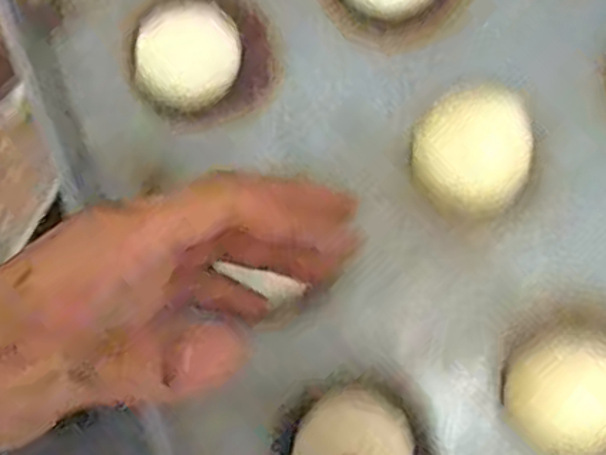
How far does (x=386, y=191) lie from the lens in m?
0.459

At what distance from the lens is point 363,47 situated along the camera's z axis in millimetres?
474

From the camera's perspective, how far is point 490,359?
1.406 feet

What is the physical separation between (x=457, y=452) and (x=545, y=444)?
44 millimetres

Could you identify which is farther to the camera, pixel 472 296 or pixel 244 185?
pixel 472 296

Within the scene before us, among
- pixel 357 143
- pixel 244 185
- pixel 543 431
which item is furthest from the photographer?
pixel 357 143

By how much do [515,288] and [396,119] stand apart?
118 millimetres

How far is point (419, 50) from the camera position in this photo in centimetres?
47.5

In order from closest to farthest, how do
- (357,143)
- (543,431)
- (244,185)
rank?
(244,185) → (543,431) → (357,143)

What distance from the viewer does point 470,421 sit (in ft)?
1.392

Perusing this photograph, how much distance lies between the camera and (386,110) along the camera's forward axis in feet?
1.555

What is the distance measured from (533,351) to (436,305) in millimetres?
56

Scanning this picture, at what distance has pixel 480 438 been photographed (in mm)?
422

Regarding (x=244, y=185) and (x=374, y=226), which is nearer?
(x=244, y=185)

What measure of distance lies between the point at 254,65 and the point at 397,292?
15.2cm

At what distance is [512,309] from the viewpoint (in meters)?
0.434

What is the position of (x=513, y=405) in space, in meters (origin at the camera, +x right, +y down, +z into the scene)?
(0.109, 0.092, 0.422)

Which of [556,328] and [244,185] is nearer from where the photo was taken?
[244,185]

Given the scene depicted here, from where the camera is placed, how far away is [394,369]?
42.5 centimetres

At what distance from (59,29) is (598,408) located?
366mm

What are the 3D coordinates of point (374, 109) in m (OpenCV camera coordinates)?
(0.041, -0.068, 0.473)

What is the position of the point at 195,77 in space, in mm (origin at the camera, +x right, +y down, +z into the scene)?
(-59, -83, 453)

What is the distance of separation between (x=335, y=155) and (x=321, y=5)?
3.47 inches
